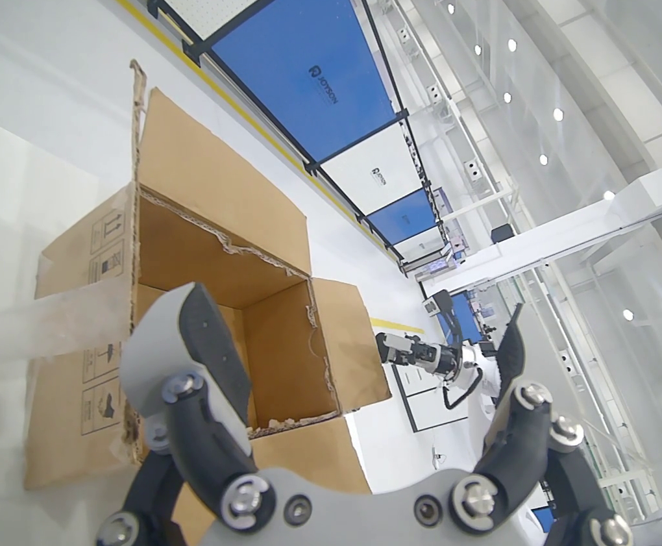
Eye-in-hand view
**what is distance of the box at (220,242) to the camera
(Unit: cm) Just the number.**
39.4

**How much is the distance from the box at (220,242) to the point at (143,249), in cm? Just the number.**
8.5

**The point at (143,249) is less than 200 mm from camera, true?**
nope

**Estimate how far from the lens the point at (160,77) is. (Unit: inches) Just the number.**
67.0

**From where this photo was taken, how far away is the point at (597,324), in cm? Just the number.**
525.5

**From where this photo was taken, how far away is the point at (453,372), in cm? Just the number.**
51.1

